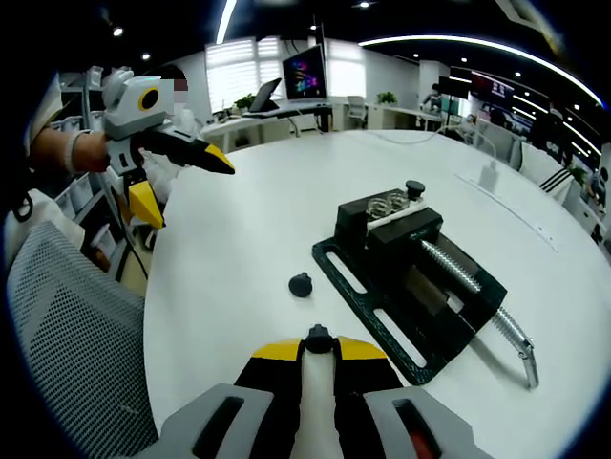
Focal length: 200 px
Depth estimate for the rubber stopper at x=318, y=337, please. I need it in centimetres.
Close to 11.8 centimetres.
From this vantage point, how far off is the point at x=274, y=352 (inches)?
3.3 inches.
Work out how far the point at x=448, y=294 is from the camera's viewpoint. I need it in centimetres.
Approximately 12.5 centimetres.
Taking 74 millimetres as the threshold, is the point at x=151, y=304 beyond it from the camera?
yes
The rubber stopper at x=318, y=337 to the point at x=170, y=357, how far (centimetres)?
About 12.0 centimetres, straight-line.
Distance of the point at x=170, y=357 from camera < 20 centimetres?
yes
